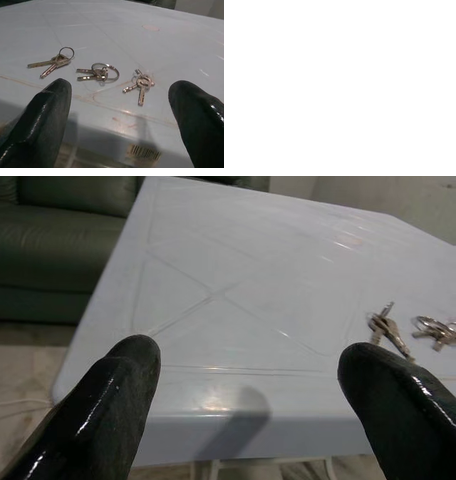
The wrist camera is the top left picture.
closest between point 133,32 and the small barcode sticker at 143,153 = The small barcode sticker at 143,153.
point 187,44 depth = 42cm.
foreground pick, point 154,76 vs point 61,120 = Point 61,120.
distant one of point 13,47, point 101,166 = Point 101,166.
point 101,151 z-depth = 18cm.
